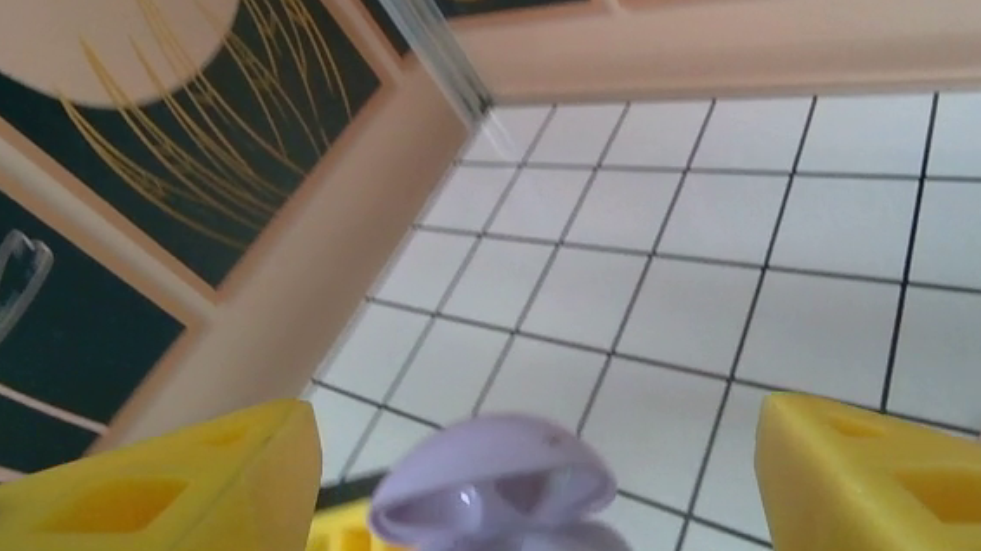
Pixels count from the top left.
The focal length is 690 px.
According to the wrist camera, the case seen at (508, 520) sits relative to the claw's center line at 4 cm down.
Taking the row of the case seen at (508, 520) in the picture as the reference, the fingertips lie above it.
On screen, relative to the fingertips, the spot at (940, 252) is higher.
